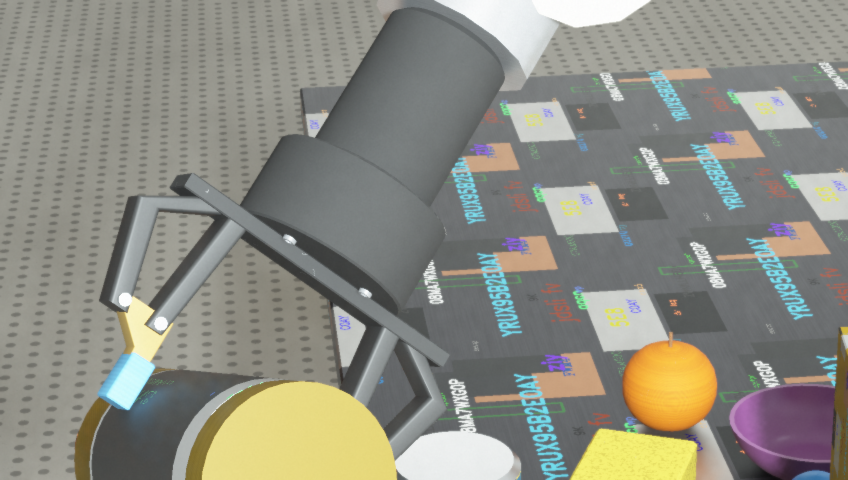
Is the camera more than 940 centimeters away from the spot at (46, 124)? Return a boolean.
False

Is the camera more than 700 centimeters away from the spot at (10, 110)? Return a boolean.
False

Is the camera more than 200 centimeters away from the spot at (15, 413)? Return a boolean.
True

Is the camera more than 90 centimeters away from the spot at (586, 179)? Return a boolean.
True

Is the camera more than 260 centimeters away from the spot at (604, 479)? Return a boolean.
False

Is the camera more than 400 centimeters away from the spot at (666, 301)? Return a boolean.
False

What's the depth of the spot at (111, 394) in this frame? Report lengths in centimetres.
The depth of the spot at (111, 394) is 74 centimeters.

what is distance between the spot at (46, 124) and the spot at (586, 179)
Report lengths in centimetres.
The Euclidean distance from the spot at (46, 124) to the spot at (586, 179) measures 244 centimeters.

